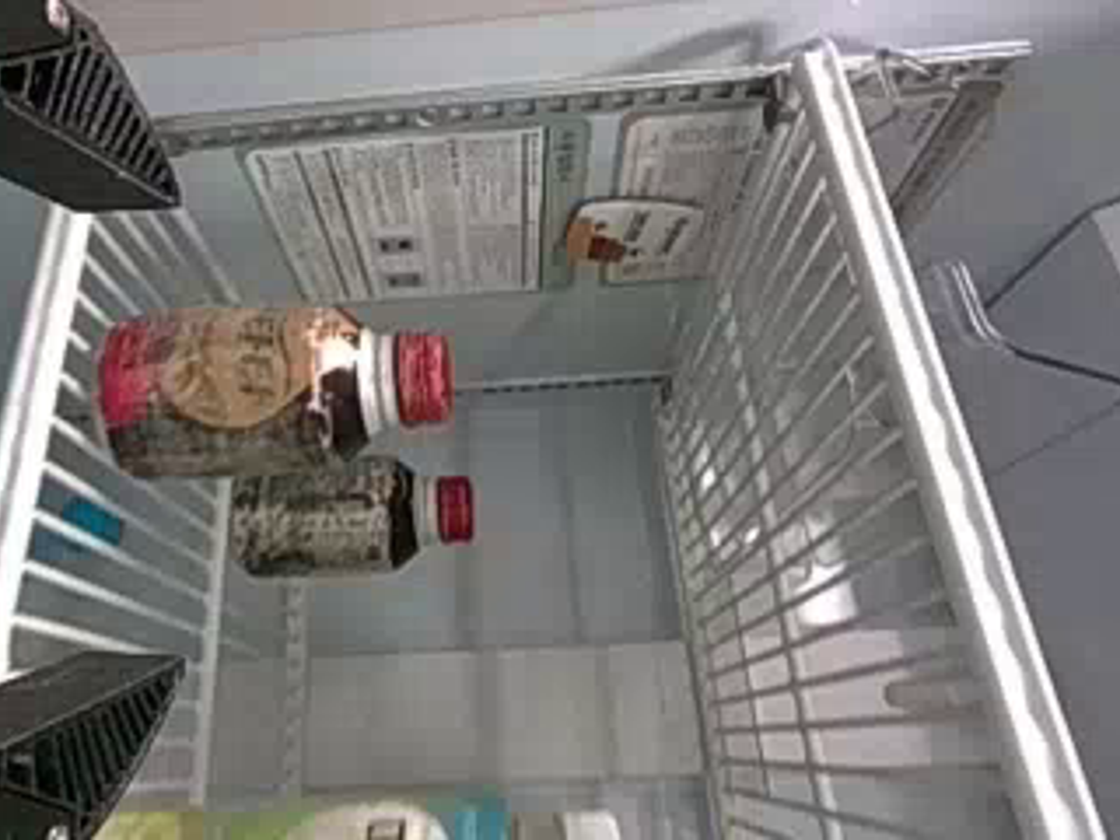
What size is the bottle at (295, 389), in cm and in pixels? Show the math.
True size ≈ 12.6 cm
Edges: (99, 395), (448, 385)
Apparent size = √((448 - 99)² + (395 - 385)²) = 349 px
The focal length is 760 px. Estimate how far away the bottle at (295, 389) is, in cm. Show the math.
Depth = focal length × true size / apparent size = 760 × 12.6 / 349 = 27.4 cm
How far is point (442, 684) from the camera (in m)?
0.520
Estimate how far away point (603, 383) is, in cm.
57.4
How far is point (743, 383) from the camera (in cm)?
39.7
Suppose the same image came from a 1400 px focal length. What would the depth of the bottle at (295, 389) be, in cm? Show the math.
Depth = focal length × true size / apparent size = 1400 × 12.6 / 349 = 50.5 cm
